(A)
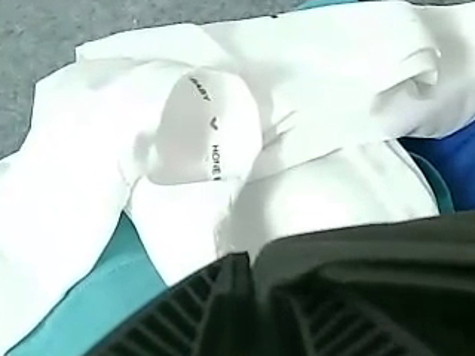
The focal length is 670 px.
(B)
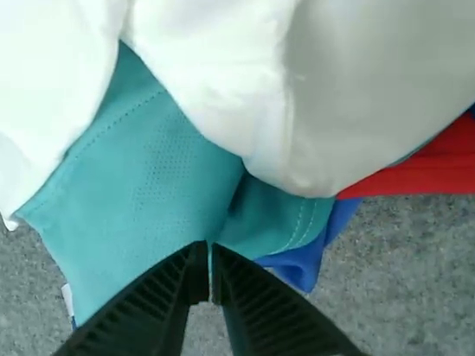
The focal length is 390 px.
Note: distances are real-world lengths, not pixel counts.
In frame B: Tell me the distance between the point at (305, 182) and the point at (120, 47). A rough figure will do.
0.06 m
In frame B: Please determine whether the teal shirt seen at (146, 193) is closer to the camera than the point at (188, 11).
no
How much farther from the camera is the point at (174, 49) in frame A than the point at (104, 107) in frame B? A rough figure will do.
0.20 m
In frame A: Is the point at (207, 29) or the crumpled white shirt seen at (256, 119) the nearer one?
the crumpled white shirt seen at (256, 119)
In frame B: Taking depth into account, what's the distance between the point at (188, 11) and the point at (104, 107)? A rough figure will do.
0.04 m
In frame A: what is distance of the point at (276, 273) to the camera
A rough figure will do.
0.12 m
